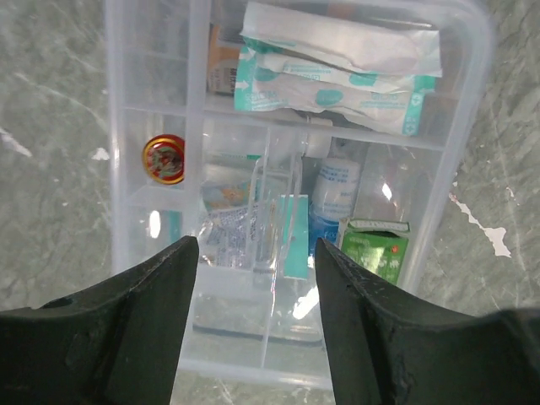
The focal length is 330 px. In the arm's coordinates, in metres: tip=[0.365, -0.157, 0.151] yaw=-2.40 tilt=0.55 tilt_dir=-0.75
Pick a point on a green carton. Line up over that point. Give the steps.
Green carton: pixel (375, 244)
Spot straight below the gripper: (279, 188)
Error right in the picture ≈ 0.050 m
Error up in the picture ≈ -0.006 m
Picture right, in the arm's axes = (cos(yaw), sin(yaw)) = (cos(-2.40), sin(-2.40)) = (-0.737, -0.675)
Picture up, in the arm's axes = (-sin(yaw), cos(yaw)) = (0.675, -0.737)
Move = error right · picture right + error up · picture up = 0.050 · (-0.737, -0.675) + (-0.006) · (0.675, -0.737) = (-0.041, -0.029) m
New position = tip + move = (0.365, -0.157) + (-0.041, -0.029) = (0.324, -0.186) m
Distance to move = √((-0.041)² + (-0.029)²) = 0.050 m
Lined up to begin with (within 0.02 m)? 0.050 ≥ 0.02, so no
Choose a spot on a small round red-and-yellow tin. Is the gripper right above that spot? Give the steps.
Small round red-and-yellow tin: pixel (164, 158)
Spot straight below the gripper: (279, 188)
Error right in the picture ≈ -0.056 m
Error up in the picture ≈ 0.034 m
Picture right, in the arm's axes = (cos(yaw), sin(yaw)) = (cos(-2.40), sin(-2.40)) = (-0.737, -0.675)
Picture up, in the arm's axes = (-sin(yaw), cos(yaw)) = (0.675, -0.737)
Move = error right · picture right + error up · picture up = -0.056 · (-0.737, -0.675) + 0.034 · (0.675, -0.737) = (0.064, 0.013) m
New position = tip + move = (0.365, -0.157) + (0.064, 0.013) = (0.429, -0.144) m
Distance to move = √(0.064² + 0.013²) = 0.065 m
Lined up (within 0.02 m)? 0.065 ≥ 0.02, so no
